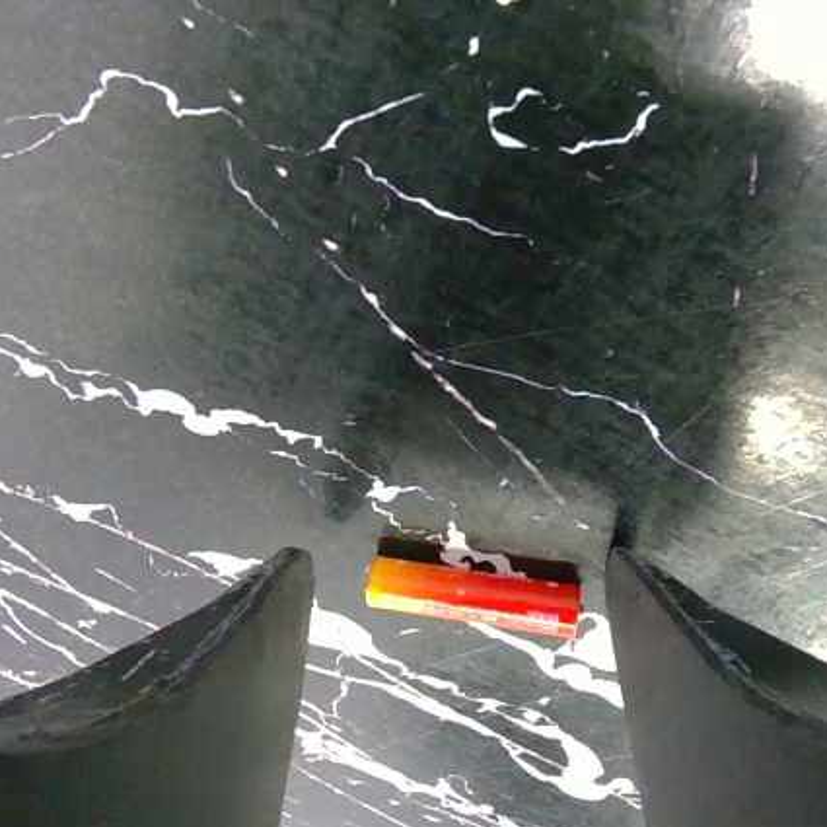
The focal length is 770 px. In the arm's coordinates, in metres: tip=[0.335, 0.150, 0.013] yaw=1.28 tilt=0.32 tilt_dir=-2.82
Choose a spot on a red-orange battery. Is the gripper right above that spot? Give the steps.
Red-orange battery: at (477, 584)
Spot straight below the gripper: (470, 550)
Error right in the image ≈ 0.003 m
Error up in the image ≈ -0.005 m
Image right, in the arm's axes = (cos(yaw), sin(yaw)) = (cos(1.28), sin(1.28)) = (0.287, 0.958)
Image up, in the arm's axes = (-sin(yaw), cos(yaw)) = (-0.958, 0.287)
Move = error right × image right + error up × image up = 0.003 × (0.287, 0.958) + (-0.005) × (-0.958, 0.287) = (0.006, 0.001) m
Goal = tip + move = (0.335, 0.150) + (0.006, 0.001) = (0.341, 0.151) m
Length of the move = √(0.006² + 0.001²) = 0.006 m
Lined up (within 0.02 m)? 0.006 < 0.02, so yes
